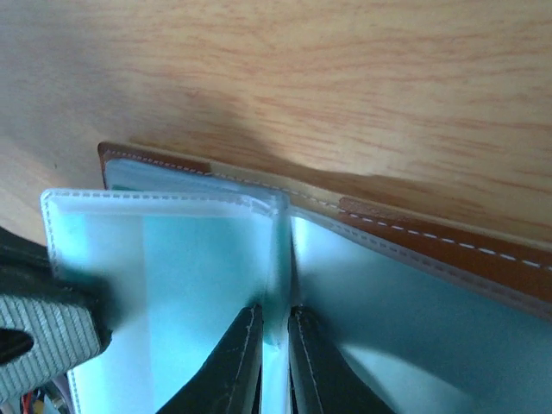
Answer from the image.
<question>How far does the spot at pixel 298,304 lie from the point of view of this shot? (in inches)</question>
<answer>3.6 inches.</answer>
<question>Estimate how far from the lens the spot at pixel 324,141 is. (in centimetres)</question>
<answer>7.8 centimetres.</answer>
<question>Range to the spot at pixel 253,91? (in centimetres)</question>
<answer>8.6 centimetres.</answer>
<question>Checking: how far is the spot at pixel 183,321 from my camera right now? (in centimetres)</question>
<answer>10.3 centimetres.</answer>
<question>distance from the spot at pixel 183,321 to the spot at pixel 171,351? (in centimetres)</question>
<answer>1.3 centimetres.</answer>
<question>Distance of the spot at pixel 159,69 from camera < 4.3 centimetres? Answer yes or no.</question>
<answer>No.</answer>
